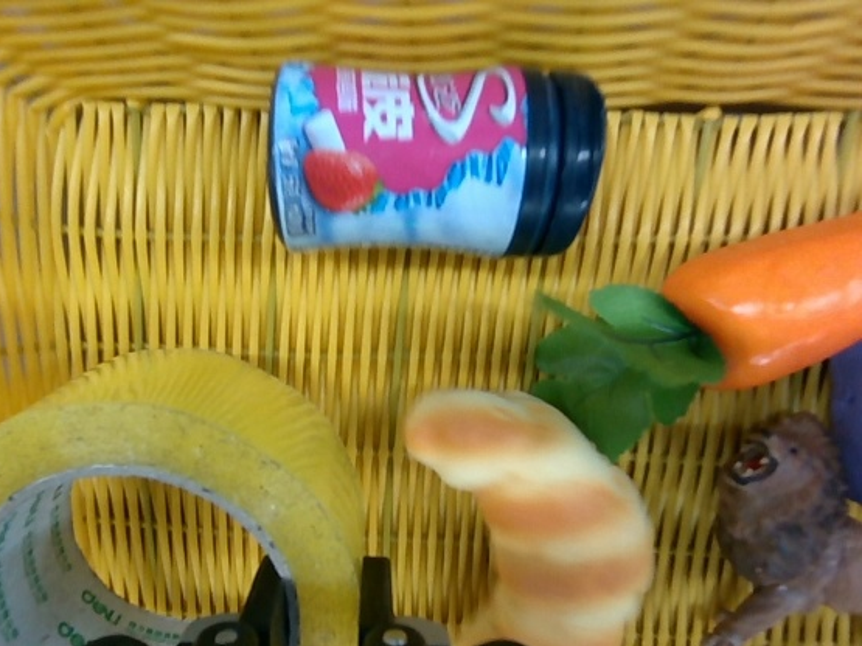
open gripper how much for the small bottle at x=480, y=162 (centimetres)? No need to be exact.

4 cm

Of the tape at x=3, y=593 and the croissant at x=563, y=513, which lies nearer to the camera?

the tape

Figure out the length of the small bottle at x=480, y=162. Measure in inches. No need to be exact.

3 in

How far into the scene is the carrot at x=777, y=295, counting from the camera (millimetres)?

157 mm

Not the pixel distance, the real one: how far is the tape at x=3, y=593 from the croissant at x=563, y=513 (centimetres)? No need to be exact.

15 cm

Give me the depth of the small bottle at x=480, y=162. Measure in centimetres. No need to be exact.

14 cm

